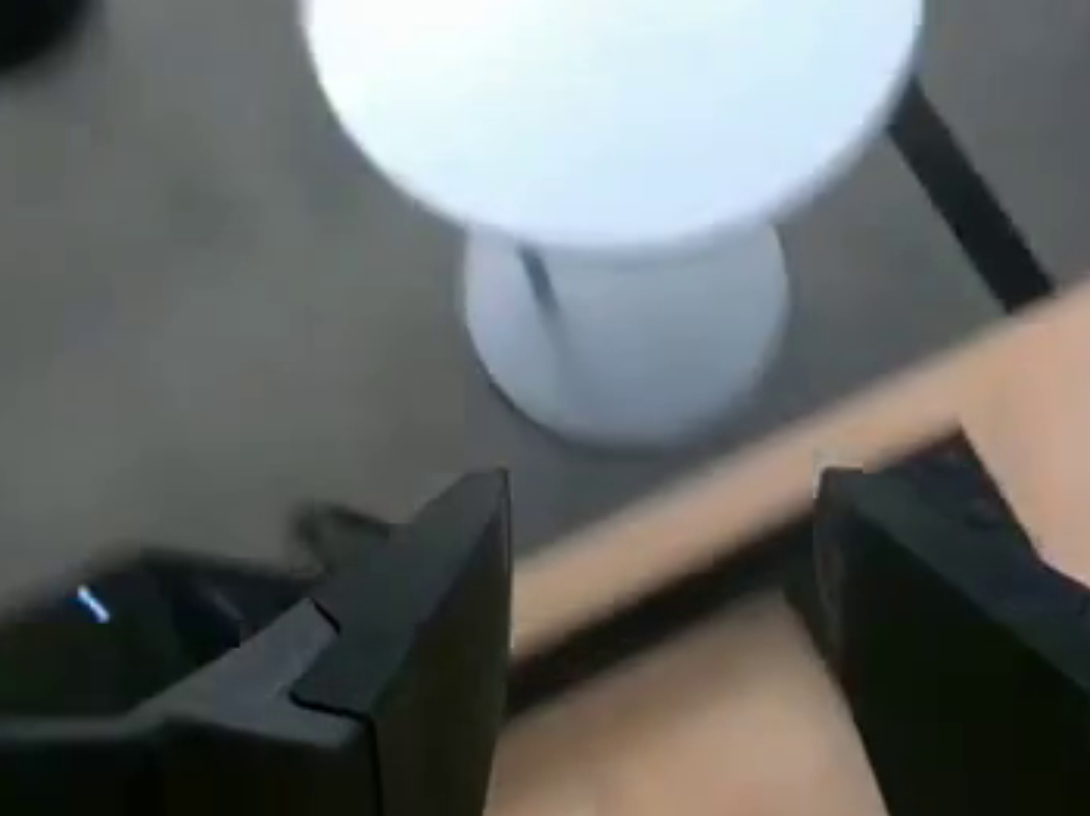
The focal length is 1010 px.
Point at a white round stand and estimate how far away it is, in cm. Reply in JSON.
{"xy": [621, 341], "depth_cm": 115.0}
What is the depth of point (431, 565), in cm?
8.0
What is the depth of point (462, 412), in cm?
125.3
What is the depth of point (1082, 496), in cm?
35.4
